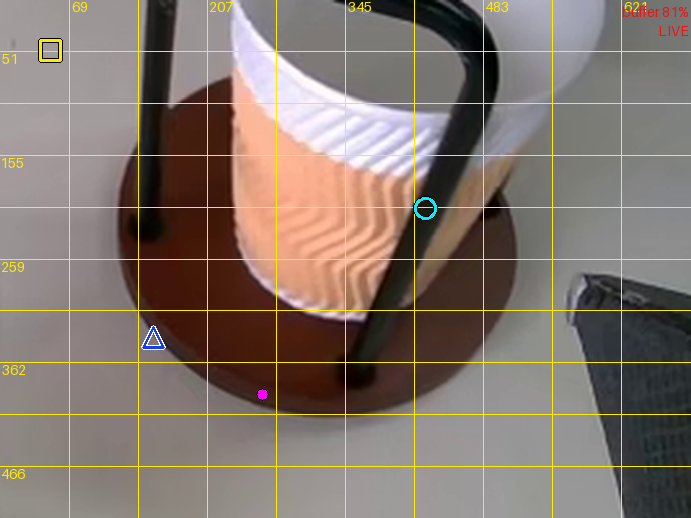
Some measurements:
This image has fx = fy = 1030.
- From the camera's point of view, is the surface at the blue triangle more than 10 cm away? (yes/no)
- yes
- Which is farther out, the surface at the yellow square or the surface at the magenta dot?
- the surface at the yellow square
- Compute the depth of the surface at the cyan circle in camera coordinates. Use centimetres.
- about 19.6 cm
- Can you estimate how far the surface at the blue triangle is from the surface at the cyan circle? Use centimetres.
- about 8.7 cm
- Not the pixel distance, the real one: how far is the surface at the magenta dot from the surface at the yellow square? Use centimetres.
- about 12.4 cm
